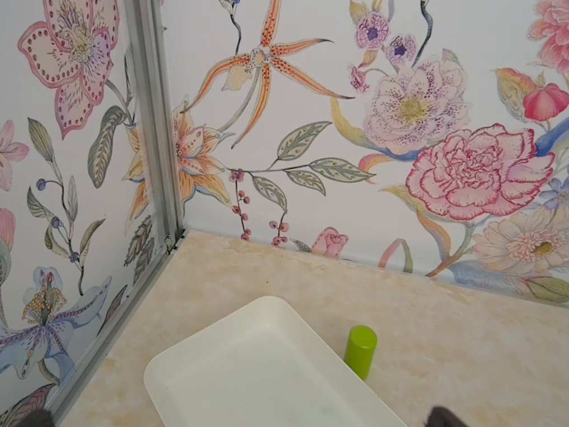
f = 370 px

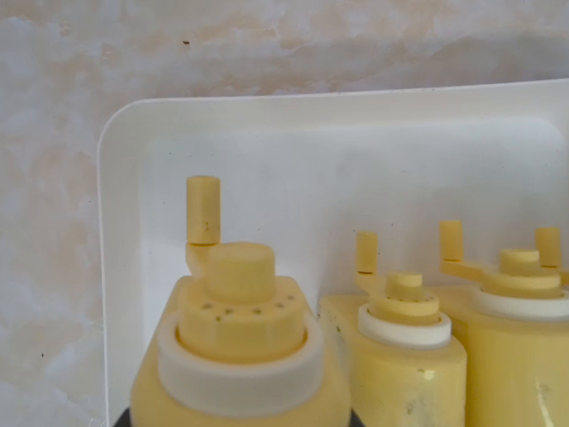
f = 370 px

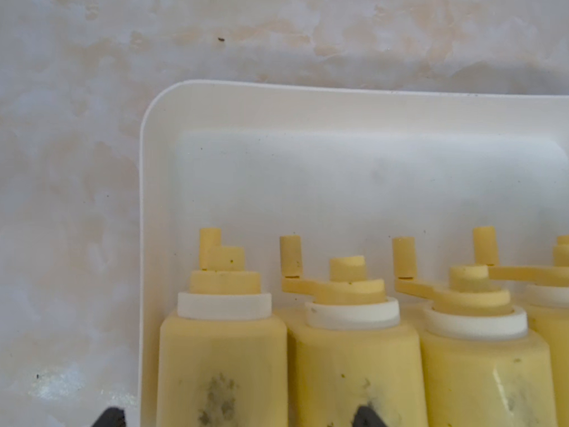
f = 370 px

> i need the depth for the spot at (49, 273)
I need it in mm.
roughly 182 mm
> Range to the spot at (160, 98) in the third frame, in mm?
roughly 166 mm
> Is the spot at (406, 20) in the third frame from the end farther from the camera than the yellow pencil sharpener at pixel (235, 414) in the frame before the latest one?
yes
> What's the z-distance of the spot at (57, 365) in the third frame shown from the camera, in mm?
roughly 178 mm
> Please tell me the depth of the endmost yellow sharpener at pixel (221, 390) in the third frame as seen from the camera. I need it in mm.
roughly 114 mm
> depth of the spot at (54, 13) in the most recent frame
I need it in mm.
roughly 198 mm
